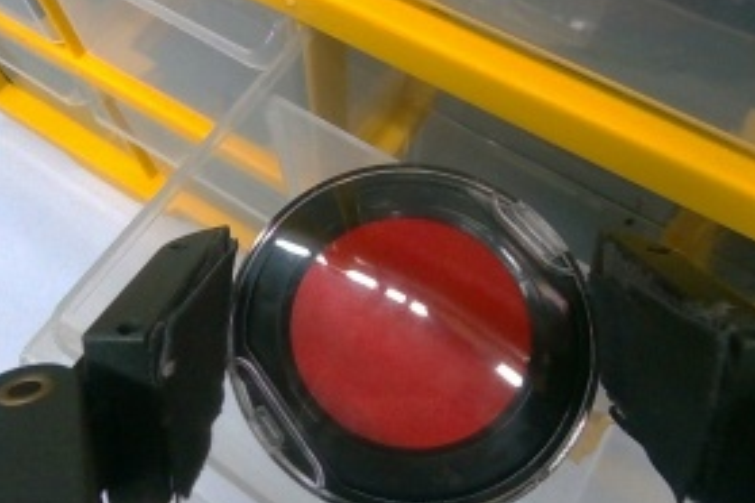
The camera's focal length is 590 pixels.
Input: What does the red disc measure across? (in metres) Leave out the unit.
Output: 0.033
